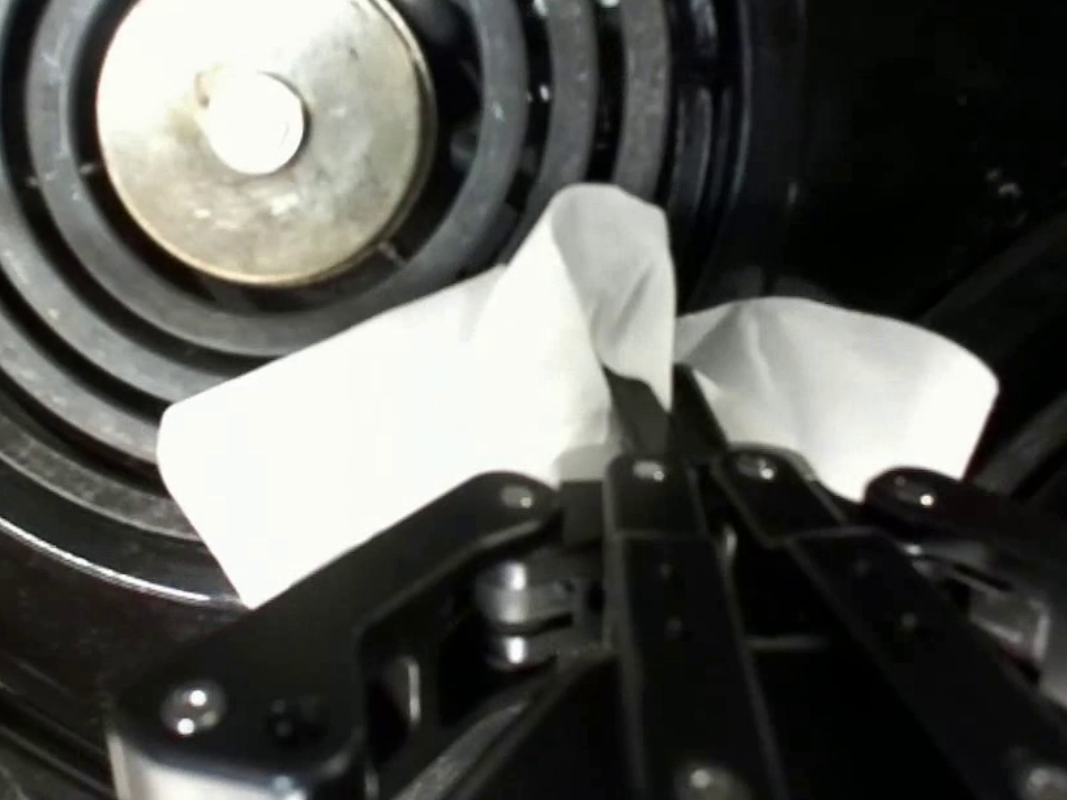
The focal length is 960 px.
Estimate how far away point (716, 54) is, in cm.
16.6
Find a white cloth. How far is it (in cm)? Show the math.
Position in the image: (424, 430)
Endpoints: (158, 442), (870, 314)
Size in the image = √((870 - 158)² + (442 - 314)²) = 723 px
Real size ≈ 12.8 cm
Distance = focal length · real size / size in the image = 960 · 12.8 / 723 = 17.0 cm
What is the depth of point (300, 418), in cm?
17.2
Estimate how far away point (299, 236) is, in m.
0.163
